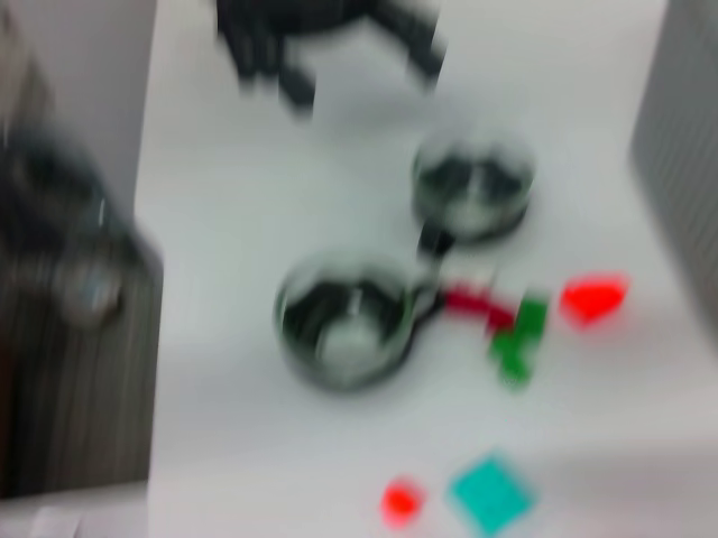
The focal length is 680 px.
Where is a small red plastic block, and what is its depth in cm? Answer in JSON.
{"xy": [589, 299], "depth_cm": 43.0}
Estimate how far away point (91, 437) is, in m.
1.263
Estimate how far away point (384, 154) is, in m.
0.549
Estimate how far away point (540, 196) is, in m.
0.503
